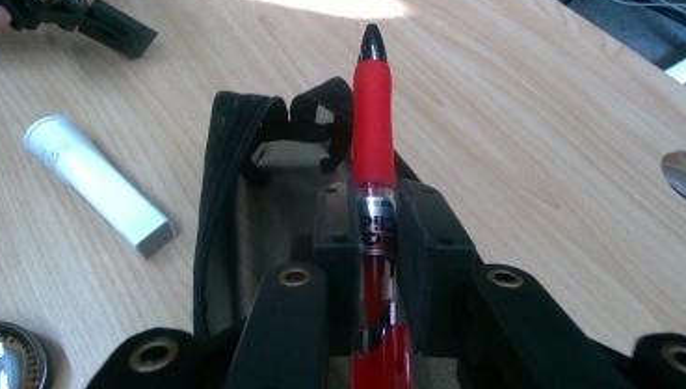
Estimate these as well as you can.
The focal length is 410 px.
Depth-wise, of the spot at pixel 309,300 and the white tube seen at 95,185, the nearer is the spot at pixel 309,300.
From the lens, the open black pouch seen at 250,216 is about 213 mm away.
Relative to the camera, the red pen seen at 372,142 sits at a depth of 127 mm.
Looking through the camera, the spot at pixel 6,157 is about 217 mm away.
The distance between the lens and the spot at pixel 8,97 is 239 mm.
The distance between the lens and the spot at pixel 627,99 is 305 mm.
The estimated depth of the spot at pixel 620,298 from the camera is 215 mm.
